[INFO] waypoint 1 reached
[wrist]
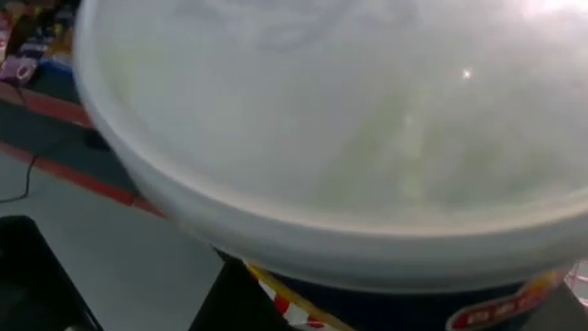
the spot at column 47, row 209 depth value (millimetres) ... 1369
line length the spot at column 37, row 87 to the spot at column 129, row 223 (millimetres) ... 461
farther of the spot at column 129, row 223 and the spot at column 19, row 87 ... spot at column 129, row 223
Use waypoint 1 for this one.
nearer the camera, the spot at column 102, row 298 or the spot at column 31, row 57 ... spot at column 31, row 57
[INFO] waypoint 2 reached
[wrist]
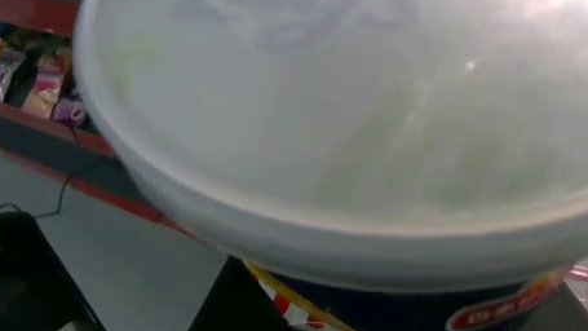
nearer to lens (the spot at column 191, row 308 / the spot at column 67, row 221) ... spot at column 191, row 308
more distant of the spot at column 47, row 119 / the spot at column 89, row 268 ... spot at column 89, row 268
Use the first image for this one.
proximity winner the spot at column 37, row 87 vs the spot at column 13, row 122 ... spot at column 37, row 87
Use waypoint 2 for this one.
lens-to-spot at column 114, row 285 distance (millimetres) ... 1341
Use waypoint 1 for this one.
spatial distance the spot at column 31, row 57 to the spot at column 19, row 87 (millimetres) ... 69
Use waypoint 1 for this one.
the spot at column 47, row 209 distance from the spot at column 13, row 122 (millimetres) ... 377
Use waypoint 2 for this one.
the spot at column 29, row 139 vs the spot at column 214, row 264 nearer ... spot at column 214, row 264
